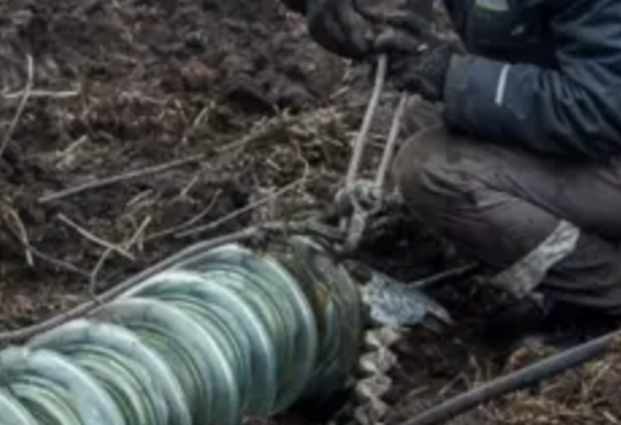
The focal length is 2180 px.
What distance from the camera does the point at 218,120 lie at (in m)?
7.05

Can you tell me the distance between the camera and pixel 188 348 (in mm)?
4118

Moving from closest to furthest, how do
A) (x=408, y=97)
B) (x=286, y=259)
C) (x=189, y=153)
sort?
(x=286, y=259)
(x=408, y=97)
(x=189, y=153)

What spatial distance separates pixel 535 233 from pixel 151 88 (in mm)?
2667

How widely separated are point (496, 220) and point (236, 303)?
0.87 metres

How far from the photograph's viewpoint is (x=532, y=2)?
4.89 metres

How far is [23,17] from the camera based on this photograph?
26.8 ft

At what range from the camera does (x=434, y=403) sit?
4650 mm

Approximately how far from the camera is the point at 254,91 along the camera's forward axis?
7209mm

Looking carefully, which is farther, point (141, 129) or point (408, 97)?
point (141, 129)

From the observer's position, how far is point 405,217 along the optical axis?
541cm

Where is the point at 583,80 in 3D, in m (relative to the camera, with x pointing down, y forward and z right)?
(-0.29, 4.82, 0.60)

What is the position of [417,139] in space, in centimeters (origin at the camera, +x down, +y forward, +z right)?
(-17, 520, 25)

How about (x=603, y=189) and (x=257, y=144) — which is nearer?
(x=603, y=189)

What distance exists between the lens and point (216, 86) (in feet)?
24.3

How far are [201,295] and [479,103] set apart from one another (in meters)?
0.91

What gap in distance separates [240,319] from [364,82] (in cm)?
292

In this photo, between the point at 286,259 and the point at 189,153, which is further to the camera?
the point at 189,153

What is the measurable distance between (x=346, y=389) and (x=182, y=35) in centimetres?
375

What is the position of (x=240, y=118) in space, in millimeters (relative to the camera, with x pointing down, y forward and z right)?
(-305, 7095, -226)

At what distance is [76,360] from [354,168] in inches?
47.2

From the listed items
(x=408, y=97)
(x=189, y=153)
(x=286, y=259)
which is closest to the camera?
(x=286, y=259)

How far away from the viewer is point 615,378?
4.60 m
